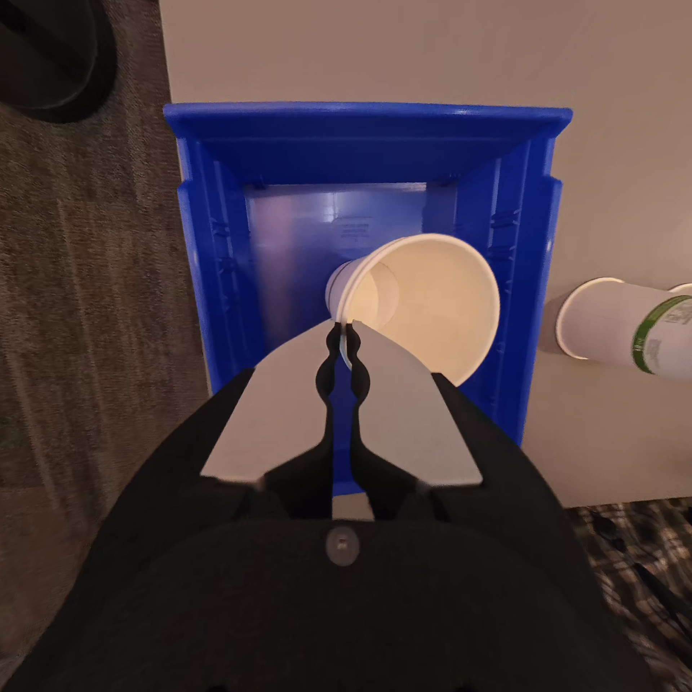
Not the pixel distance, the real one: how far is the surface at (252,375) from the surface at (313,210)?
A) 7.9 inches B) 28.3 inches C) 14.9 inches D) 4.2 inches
A
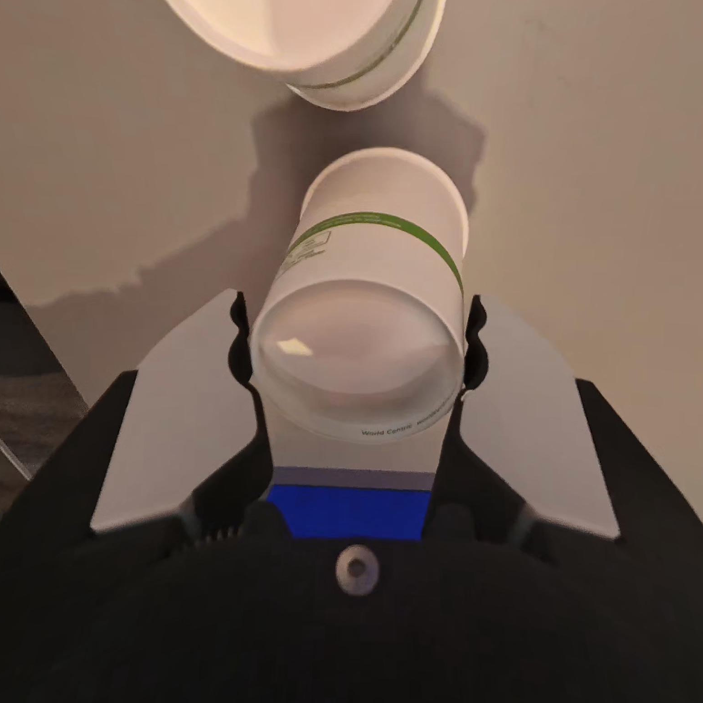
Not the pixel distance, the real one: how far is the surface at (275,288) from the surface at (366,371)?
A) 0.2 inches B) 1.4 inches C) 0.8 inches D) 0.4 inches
B
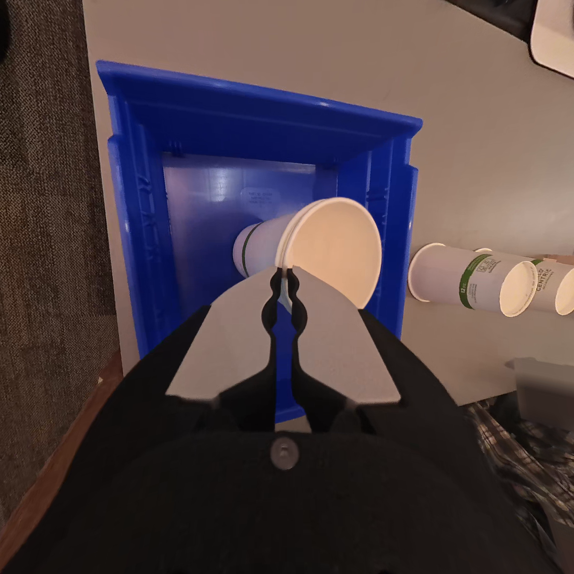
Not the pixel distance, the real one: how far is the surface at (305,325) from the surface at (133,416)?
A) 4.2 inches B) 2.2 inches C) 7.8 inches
B
